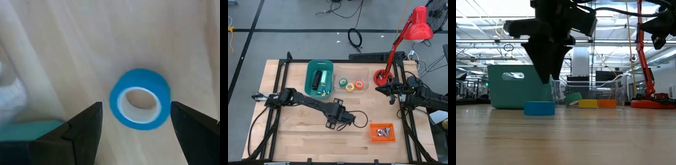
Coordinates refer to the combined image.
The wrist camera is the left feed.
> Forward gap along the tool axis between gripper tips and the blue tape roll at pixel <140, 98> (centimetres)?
6.7 centimetres ahead.
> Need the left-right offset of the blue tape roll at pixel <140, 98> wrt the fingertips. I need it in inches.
0.5 inches right to line up with the blue tape roll at pixel <140, 98>.
